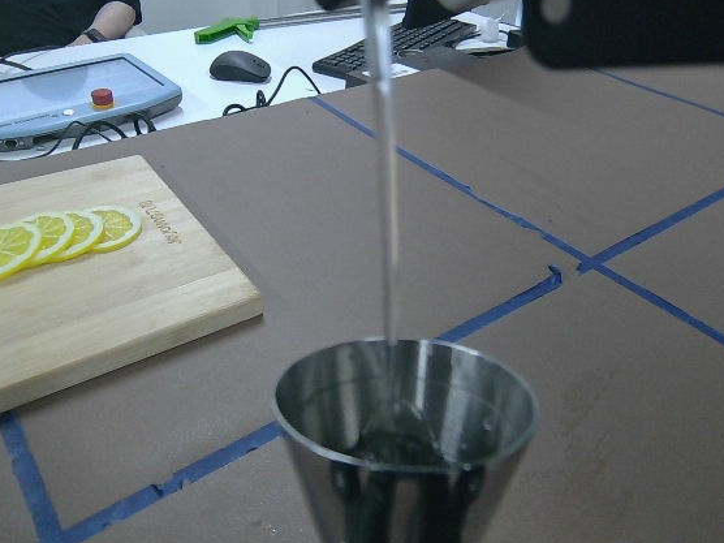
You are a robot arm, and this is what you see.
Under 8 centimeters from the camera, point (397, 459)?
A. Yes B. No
B
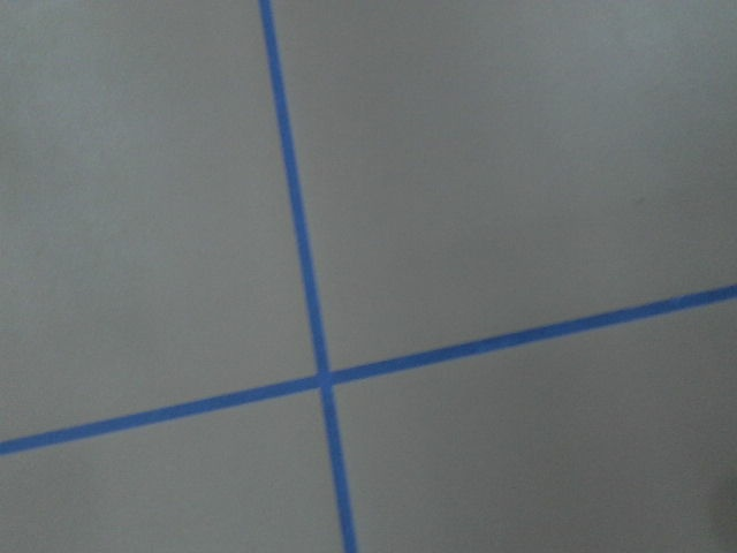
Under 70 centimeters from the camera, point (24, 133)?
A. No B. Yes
B
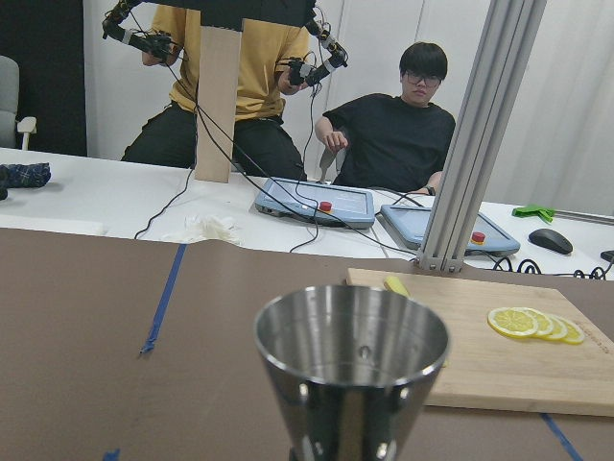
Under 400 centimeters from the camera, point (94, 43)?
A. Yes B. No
A
